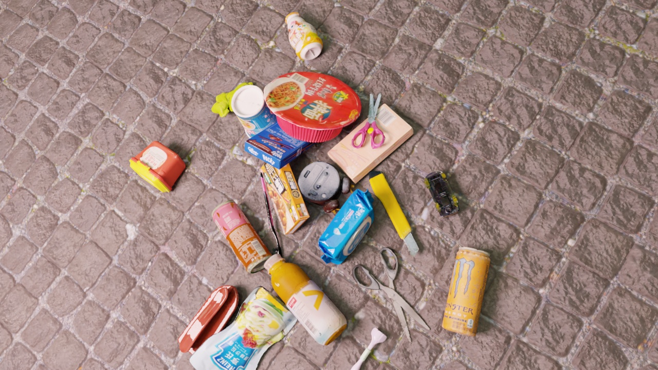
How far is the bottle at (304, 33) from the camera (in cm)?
103.2
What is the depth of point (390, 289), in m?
0.87
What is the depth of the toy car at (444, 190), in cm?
88.9
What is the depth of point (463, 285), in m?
0.79
